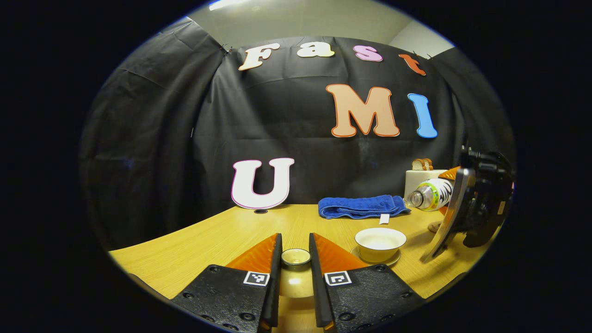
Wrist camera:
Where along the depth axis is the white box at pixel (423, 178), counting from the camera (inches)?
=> 17 in.
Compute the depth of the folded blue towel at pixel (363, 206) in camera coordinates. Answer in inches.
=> 20 in.
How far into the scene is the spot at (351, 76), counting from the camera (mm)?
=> 647 mm.
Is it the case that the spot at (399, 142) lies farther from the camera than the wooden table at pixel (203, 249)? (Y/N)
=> Y.
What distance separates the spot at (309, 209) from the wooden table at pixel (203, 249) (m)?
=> 0.48 m.
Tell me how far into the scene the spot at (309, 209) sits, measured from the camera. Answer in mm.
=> 634 mm.
